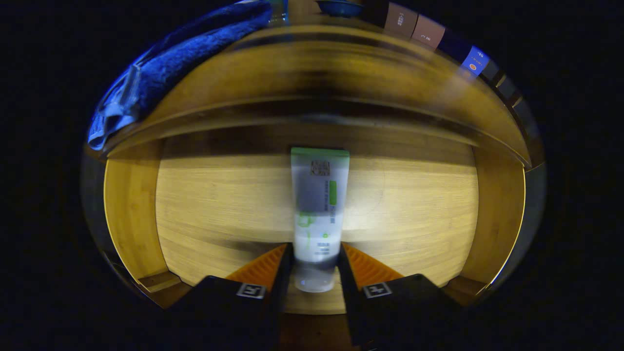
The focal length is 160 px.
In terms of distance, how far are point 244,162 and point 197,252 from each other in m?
0.145

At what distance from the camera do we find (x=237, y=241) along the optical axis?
144 mm

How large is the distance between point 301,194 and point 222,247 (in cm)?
12.4

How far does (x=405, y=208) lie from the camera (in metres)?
0.145

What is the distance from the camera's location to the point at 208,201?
149mm

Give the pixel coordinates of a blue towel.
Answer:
[175,63]

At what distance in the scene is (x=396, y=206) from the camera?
0.145 m

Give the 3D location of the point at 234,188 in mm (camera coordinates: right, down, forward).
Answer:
(-84, 8, 150)

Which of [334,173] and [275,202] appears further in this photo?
[275,202]

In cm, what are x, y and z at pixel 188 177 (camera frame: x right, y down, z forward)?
(-15.5, -0.7, 14.9)

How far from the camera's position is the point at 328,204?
11.0 cm

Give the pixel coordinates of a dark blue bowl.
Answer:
[341, 8]

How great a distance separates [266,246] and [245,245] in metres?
0.024

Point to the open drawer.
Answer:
(131, 215)

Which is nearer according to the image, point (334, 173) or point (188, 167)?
point (334, 173)

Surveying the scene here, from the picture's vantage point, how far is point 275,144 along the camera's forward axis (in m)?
0.147

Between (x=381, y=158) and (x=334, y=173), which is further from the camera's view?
(x=381, y=158)

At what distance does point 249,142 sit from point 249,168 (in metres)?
0.030

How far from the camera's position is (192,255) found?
0.453 feet

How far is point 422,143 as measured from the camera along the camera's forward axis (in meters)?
0.148
